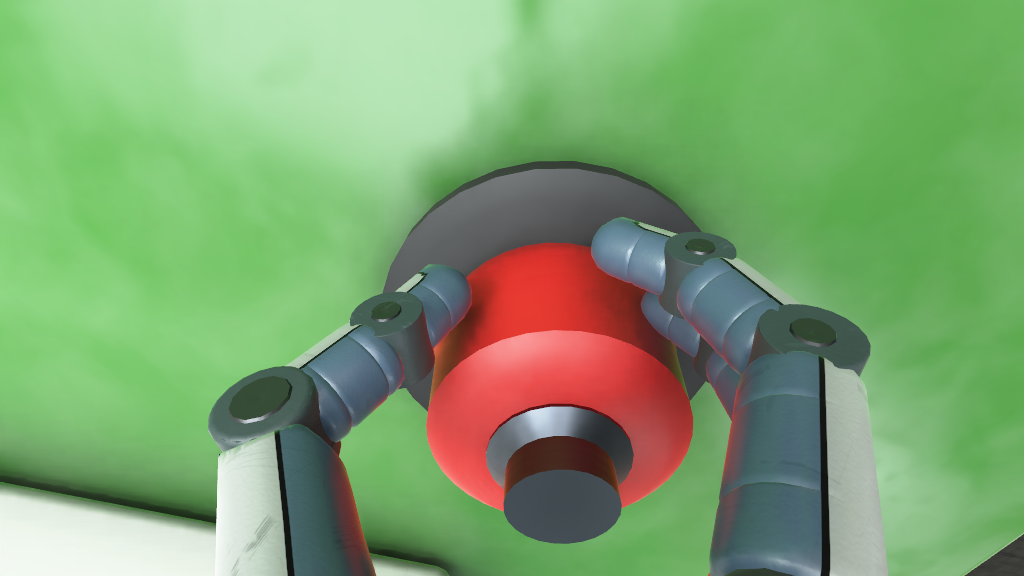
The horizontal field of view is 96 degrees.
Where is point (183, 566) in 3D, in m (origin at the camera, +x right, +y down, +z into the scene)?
(-0.143, 0.121, 0.202)

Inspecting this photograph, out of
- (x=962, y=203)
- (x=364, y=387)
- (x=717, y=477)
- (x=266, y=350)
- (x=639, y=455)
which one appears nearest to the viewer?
(x=364, y=387)

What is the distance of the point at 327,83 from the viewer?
0.127 metres

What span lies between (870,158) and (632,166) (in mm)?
67

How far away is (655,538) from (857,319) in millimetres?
137

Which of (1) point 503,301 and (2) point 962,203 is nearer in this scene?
(1) point 503,301

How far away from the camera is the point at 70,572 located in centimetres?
19.0

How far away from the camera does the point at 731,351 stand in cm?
7.8

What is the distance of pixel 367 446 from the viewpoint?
0.200m

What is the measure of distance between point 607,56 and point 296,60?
3.26 inches

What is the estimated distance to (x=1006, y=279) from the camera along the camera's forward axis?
149mm

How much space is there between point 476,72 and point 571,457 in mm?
100

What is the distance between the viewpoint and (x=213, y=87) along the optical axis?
0.129 metres

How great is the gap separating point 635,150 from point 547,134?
0.026 m

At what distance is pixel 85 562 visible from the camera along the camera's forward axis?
194 millimetres

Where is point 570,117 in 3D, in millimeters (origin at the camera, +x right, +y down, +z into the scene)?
(16, -47, 129)

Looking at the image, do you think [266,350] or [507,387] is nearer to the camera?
[507,387]

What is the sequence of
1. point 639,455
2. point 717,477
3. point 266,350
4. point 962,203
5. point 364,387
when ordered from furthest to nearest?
point 717,477 > point 266,350 > point 962,203 > point 639,455 > point 364,387

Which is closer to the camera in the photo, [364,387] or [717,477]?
[364,387]

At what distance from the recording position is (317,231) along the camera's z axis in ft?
0.491

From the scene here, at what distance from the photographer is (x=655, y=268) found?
0.096 metres

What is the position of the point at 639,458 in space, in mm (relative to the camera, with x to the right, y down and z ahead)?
(31, 42, 114)

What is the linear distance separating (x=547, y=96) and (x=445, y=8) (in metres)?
0.034
